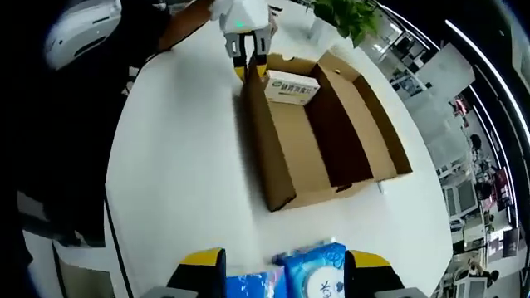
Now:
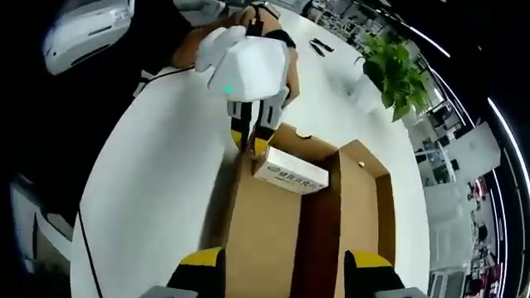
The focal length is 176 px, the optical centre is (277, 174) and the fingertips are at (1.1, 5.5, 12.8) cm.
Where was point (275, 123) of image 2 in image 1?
[268, 49]
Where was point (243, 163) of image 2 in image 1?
[252, 87]
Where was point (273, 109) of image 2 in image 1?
[265, 40]
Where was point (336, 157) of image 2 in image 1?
[318, 67]
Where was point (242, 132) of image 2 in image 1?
[243, 66]
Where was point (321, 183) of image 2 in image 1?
[314, 86]
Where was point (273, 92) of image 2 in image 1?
[266, 23]
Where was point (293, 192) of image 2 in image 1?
[295, 104]
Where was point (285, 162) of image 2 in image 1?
[283, 76]
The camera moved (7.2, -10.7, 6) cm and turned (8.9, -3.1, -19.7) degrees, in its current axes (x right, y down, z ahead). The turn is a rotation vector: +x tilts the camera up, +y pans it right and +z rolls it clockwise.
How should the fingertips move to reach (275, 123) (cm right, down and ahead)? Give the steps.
Match in image 1: (268, 49)
Lens distortion: too large to triangulate
Estimated depth ≈ 23.0 cm
Right of the camera ≈ -0.3 cm
Down from the camera ≈ -6.9 cm
From the fingertips = (right, down, depth) − fingertips = (-0.3, -6.9, 23.0) − (1.1, 5.5, 12.8) = (-1.4, -12.4, 10.2) cm
Would the fingertips close on that exact spot? no
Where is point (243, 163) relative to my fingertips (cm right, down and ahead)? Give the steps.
Match in image 1: (252, 87)
Lens distortion: too large to triangulate
Estimated depth ≈ 28.9 cm
Right of the camera = (x − centre x) × depth ÷ focal length = (243 − 277) × 28.9 ÷ 176 = -5.6 cm
Down from the camera = (y − centre y) × depth ÷ focal length = (163 − 174) × 28.9 ÷ 176 = -1.8 cm
From the fingertips = (right, down, depth) − fingertips = (-5.6, -1.8, 28.9) − (1.1, 5.5, 12.8) = (-6.7, -7.3, 16.1) cm
Would the fingertips close on that exact spot? no
